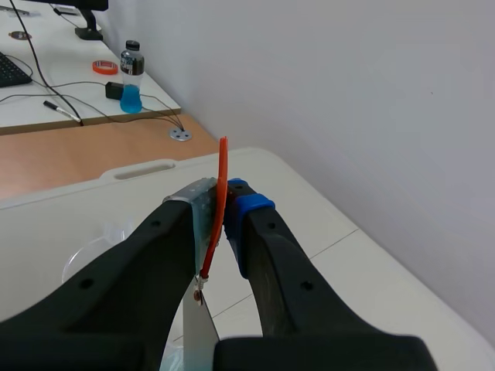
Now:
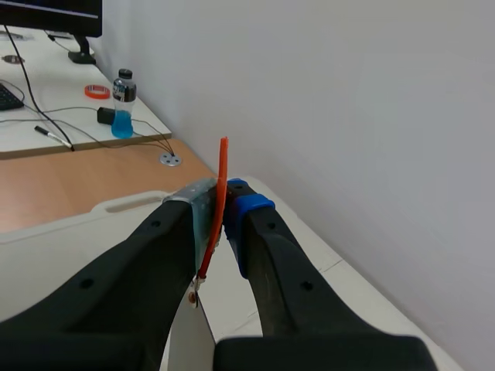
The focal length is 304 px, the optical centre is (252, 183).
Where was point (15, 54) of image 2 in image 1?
[22, 30]
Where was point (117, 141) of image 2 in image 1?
[126, 115]
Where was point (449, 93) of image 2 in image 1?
[478, 48]
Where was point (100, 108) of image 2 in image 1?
[109, 83]
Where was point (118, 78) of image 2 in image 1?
[126, 50]
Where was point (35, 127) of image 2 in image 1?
[44, 102]
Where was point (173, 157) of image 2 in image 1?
[183, 132]
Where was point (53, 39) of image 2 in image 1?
[59, 13]
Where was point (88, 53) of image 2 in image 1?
[95, 29]
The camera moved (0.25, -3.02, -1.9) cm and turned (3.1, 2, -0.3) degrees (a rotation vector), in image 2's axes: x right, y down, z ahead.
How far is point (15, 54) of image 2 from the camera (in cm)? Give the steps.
Match in image 1: (22, 30)
Lens distortion: small
Without the rotation = (22, 30) rotated by (-3.1, -2, 0.3) degrees = (12, 45)
Disparity in y = 45 − 54 = -9 px, too small to triangulate
Depth by eye ≈ 124.5 cm
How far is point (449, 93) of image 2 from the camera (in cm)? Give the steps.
Match in image 1: (478, 48)
Lens distortion: too large to triangulate
Depth by eye ≈ 50.1 cm
